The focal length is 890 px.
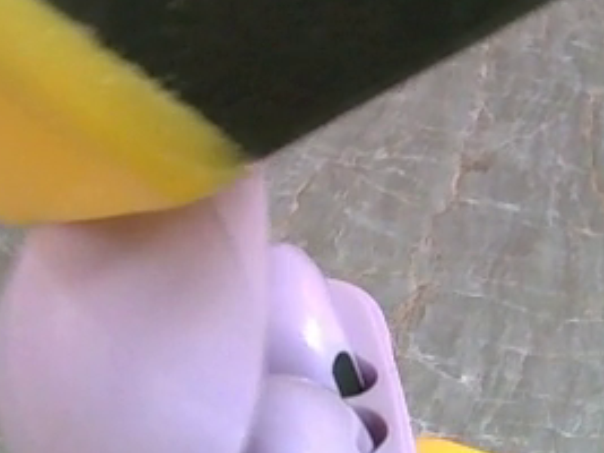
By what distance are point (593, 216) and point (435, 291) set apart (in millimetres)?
74

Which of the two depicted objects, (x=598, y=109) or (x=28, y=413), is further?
(x=598, y=109)

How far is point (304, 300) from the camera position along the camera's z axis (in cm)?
8.1

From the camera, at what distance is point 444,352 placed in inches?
12.17

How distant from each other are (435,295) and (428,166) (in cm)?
6.2

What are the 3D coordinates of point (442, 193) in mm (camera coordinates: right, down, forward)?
(55, -13, 353)

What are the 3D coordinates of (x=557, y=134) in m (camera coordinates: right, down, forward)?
(0.107, -0.039, 0.374)

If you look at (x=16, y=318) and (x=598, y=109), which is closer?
(x=16, y=318)

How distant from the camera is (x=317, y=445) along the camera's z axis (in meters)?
0.06

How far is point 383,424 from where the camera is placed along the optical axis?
0.08m

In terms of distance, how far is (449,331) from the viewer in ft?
1.03

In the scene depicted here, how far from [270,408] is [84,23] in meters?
0.03

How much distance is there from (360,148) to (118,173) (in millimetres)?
322

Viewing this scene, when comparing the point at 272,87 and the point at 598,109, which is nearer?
the point at 272,87

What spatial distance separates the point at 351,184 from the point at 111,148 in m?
0.31

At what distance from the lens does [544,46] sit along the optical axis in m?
0.41

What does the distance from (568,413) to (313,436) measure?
252 millimetres

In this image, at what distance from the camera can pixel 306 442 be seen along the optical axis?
0.06m

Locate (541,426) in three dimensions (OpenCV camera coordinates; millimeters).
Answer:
(77, 63, 293)

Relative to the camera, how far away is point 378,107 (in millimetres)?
382

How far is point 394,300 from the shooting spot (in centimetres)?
32.2
